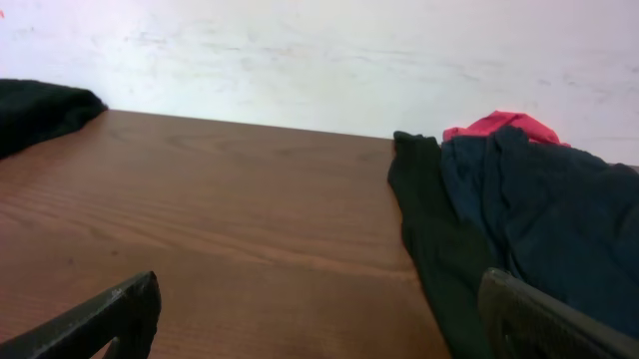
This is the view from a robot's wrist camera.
What's the distance between pixel 290,180 and the red cloth at pixel 499,124? Give it in cm.
=> They're about 35.9 cm apart.
Of the two, the navy garment at pixel 539,219 and pixel 242,83, which one is farther back?
=> I think pixel 242,83.
the depth at the red cloth at pixel 499,124? Give it in cm.
=> Somewhere near 53.1 cm.
